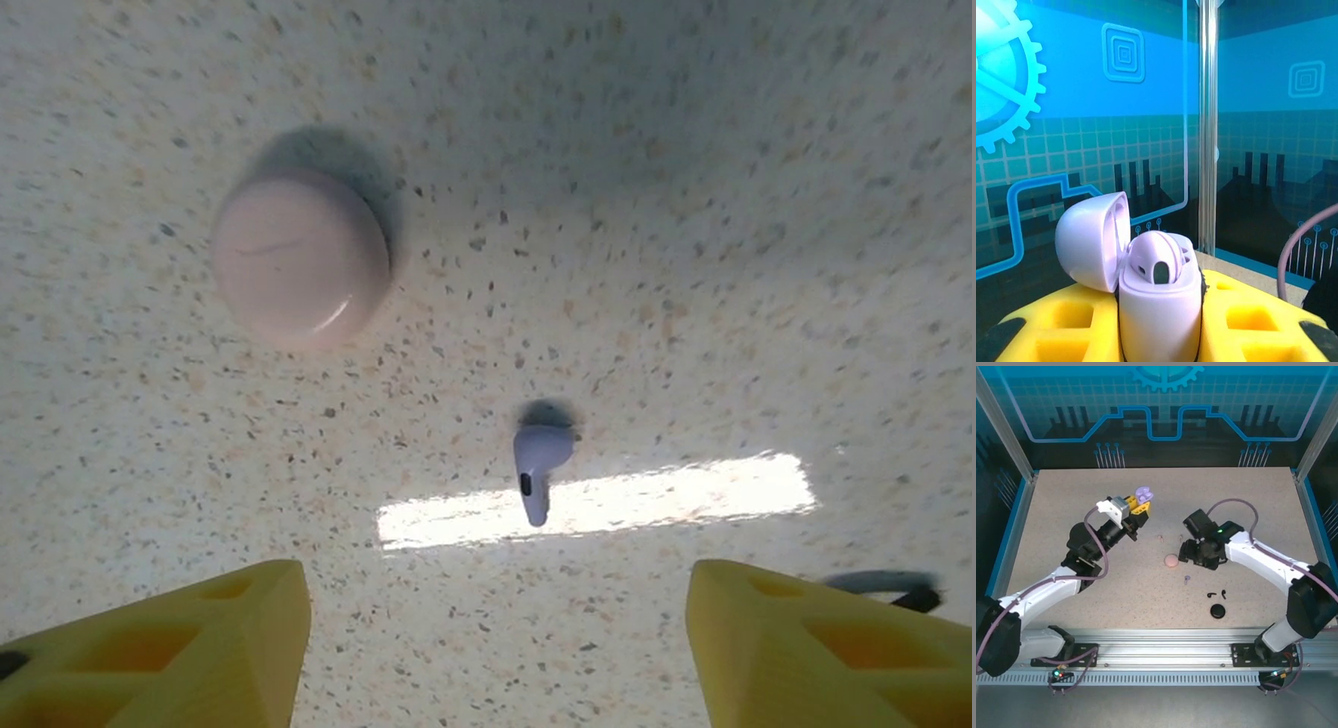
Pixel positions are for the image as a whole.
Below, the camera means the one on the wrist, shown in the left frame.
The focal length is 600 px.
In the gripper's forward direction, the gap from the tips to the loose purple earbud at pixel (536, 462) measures 6.8 cm.
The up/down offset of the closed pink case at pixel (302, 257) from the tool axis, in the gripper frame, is 3.1 cm up.
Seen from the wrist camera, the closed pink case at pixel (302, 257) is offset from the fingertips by 4.9 cm to the left.
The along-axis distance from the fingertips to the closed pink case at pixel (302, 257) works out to 8.0 cm.
